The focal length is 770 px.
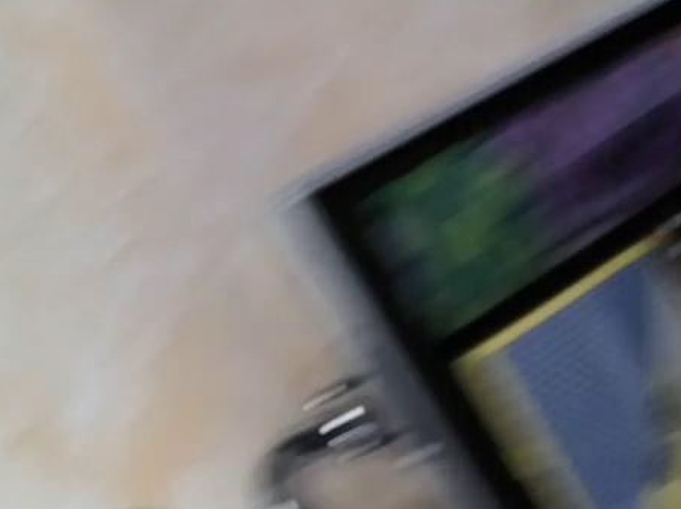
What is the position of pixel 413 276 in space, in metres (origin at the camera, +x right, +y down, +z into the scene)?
(0.017, 0.005, 0.179)

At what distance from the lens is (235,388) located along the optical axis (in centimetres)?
20.0

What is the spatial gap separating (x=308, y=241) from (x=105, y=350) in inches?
2.51

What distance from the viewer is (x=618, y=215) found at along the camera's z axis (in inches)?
7.43

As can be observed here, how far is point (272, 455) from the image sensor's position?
0.603 feet

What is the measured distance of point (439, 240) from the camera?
7.00 inches

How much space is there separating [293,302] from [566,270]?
0.072 meters

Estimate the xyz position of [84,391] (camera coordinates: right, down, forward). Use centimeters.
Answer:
(-6.6, 3.6, 19.2)

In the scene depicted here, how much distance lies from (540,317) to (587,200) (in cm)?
3.1

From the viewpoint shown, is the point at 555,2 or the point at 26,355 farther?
the point at 555,2

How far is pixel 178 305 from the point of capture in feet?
0.657

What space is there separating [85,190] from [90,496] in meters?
0.081

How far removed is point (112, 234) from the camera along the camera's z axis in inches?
7.87

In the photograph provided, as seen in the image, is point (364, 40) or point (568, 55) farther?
point (364, 40)

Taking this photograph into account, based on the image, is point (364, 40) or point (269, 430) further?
point (364, 40)

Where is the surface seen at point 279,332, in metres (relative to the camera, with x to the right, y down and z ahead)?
(-0.016, 0.021, 0.204)

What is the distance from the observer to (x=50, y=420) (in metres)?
0.190

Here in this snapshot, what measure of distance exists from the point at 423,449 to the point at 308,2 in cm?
13.1

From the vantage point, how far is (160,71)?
209 millimetres

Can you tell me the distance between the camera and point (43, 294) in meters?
0.194

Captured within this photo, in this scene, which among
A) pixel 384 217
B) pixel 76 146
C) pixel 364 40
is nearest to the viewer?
pixel 384 217

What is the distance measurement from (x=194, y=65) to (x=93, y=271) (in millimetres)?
64

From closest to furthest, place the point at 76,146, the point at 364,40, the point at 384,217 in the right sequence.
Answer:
the point at 384,217
the point at 76,146
the point at 364,40
